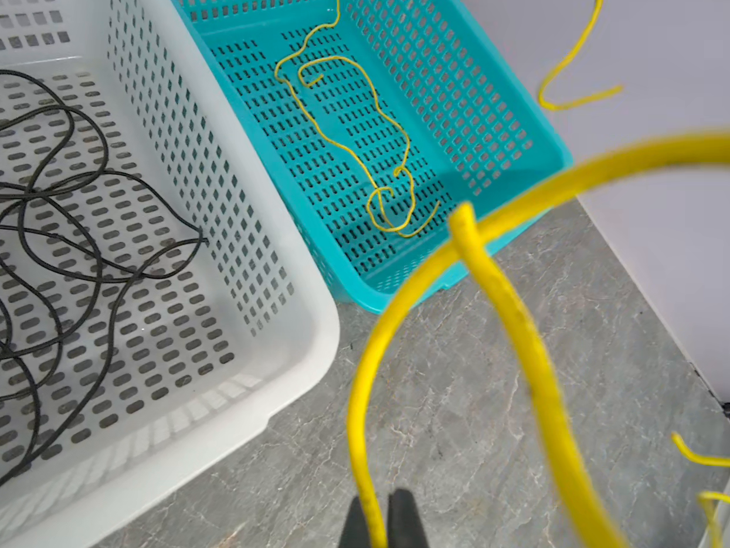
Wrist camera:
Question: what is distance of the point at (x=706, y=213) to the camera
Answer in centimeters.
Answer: 46 centimeters

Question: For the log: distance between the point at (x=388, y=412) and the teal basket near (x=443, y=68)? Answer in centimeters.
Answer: 32 centimeters

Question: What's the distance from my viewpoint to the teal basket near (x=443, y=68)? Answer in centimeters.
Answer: 41 centimeters

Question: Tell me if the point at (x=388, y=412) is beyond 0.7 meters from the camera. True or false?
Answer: false

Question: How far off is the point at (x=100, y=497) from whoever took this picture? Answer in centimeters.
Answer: 16 centimeters

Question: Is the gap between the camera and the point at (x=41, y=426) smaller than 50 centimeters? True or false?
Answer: true

